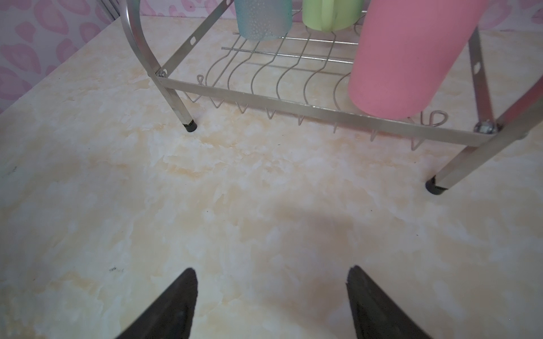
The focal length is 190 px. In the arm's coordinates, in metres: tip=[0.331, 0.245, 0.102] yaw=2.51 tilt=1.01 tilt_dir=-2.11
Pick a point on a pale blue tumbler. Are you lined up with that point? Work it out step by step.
Pale blue tumbler: at (264, 17)
Spot straight below the gripper: (283, 284)
Gap right in the image ≈ -0.004 m
Gap up in the image ≈ 0.276 m
Image right, in the arm's axes = (cos(yaw), sin(yaw)) = (cos(2.51), sin(2.51)) = (-0.807, 0.590)
Image up, in the arm's axes = (-sin(yaw), cos(yaw)) = (-0.590, -0.807)
Move = gap right × image right + gap up × image up = -0.004 × (-0.807, 0.590) + 0.276 × (-0.590, -0.807) = (-0.160, -0.225) m
Goal = tip + move = (0.331, 0.245) + (-0.160, -0.225) = (0.171, 0.020) m
Length of the move = √((-0.160)² + (-0.225)²) = 0.276 m
Lined up (within 0.02 m)? 0.276 ≥ 0.02, so no
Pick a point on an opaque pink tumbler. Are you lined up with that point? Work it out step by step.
Opaque pink tumbler: at (415, 34)
Spot straight below the gripper: (283, 284)
Gap right in the image ≈ 0.103 m
Gap up in the image ≈ 0.130 m
Image right, in the arm's axes = (cos(yaw), sin(yaw)) = (cos(2.51), sin(2.51)) = (-0.807, 0.590)
Image up, in the arm's axes = (-sin(yaw), cos(yaw)) = (-0.590, -0.807)
Move = gap right × image right + gap up × image up = 0.103 × (-0.807, 0.590) + 0.130 × (-0.590, -0.807) = (-0.160, -0.044) m
Goal = tip + move = (0.331, 0.245) + (-0.160, -0.044) = (0.171, 0.201) m
Length of the move = √((-0.160)² + (-0.044)²) = 0.166 m
Lined up (within 0.02 m)? 0.166 ≥ 0.02, so no
